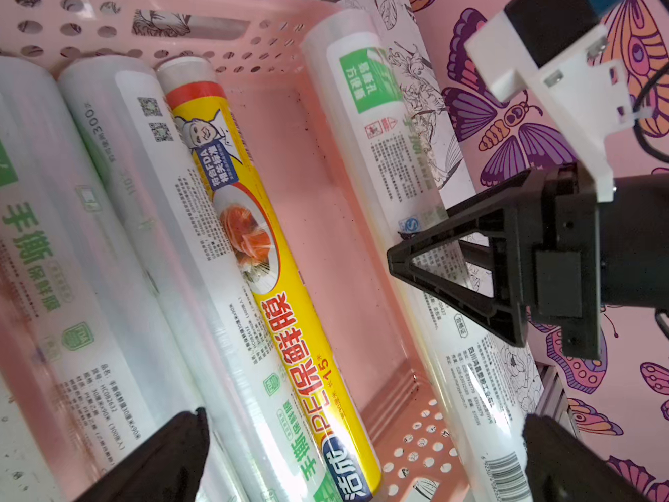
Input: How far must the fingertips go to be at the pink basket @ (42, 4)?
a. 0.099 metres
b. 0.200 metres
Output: b. 0.200 metres
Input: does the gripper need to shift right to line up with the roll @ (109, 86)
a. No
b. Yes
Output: a. No
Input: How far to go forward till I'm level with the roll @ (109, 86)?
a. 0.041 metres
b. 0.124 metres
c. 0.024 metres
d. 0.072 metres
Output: b. 0.124 metres
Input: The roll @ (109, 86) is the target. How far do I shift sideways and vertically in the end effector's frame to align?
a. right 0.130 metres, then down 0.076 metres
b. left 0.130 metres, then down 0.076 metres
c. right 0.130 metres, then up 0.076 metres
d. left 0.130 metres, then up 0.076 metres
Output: d. left 0.130 metres, then up 0.076 metres
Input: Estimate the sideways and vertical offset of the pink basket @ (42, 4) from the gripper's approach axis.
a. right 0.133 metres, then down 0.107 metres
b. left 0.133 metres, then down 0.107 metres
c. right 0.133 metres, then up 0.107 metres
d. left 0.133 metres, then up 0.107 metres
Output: d. left 0.133 metres, then up 0.107 metres
